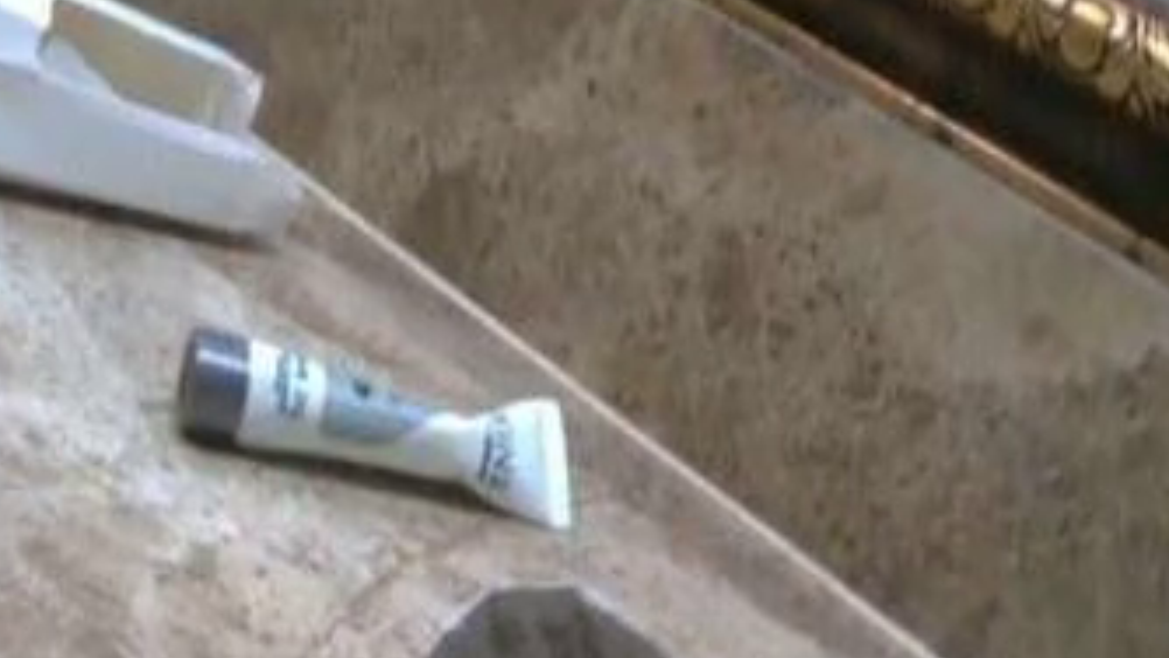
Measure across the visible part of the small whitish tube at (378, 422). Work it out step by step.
Actual span ≈ 11.2 cm
Edge pixels: (179, 372), (569, 470)
Span in pixels = sqrt((569 - 179)^2 + (470 - 372)^2) = 402 px
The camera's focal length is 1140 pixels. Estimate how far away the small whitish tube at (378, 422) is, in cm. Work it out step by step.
Distance = focal length * actual span / span in pixels = 1140 * 11.2 / 402 = 31.8 cm
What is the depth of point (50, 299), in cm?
32.6
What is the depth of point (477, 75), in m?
0.453
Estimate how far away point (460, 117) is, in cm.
45.7
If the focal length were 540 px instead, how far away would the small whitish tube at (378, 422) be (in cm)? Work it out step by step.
Distance = focal length * actual span / span in pixels = 540 * 11.2 / 402 = 15.0 cm
